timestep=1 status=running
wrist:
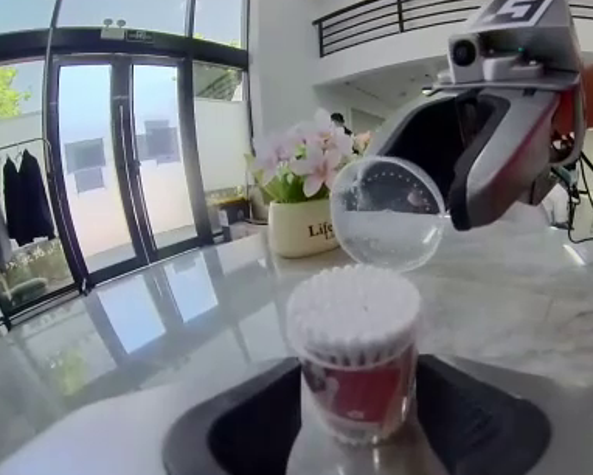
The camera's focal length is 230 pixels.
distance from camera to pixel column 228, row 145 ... 2.97 m
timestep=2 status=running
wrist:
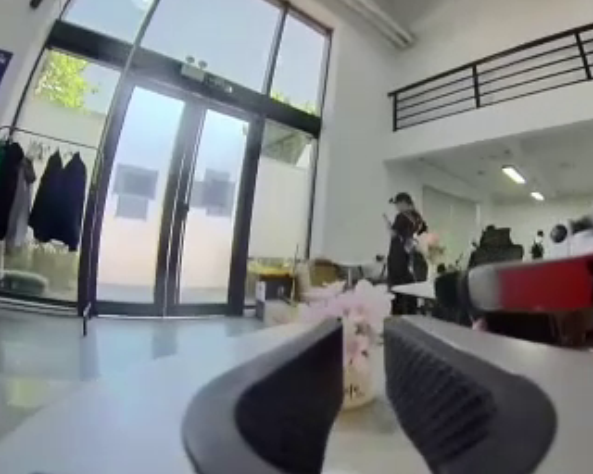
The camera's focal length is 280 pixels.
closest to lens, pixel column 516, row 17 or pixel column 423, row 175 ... pixel column 516, row 17
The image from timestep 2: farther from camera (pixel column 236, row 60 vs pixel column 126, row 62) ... pixel column 236, row 60
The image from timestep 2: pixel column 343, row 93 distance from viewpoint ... 3.44 m
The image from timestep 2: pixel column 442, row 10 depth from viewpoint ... 3.06 m
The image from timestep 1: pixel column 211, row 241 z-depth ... 2.97 m
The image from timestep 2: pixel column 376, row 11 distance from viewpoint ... 3.21 m
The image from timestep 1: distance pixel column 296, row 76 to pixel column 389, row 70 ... 1.37 m
